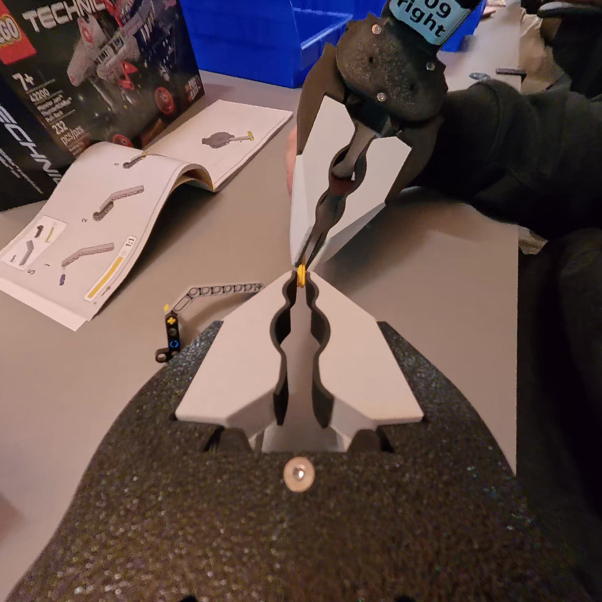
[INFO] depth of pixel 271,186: 11 inches.
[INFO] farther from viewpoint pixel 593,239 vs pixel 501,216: Pixel 501,216.
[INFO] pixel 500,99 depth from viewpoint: 8 inches.
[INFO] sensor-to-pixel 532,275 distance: 9 inches.
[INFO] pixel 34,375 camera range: 7 inches.
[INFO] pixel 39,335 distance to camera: 7 inches.
